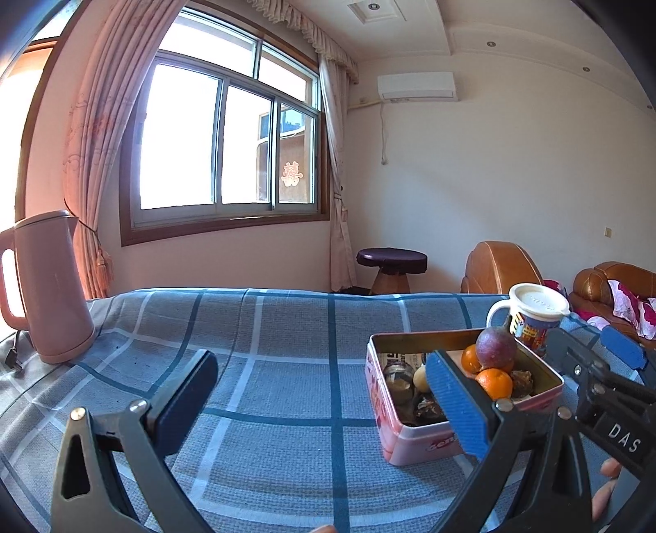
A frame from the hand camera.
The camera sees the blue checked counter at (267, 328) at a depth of 34.1cm.
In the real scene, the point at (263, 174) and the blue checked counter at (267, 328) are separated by 164.4cm, point to point.
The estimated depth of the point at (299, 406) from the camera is 23.1cm.
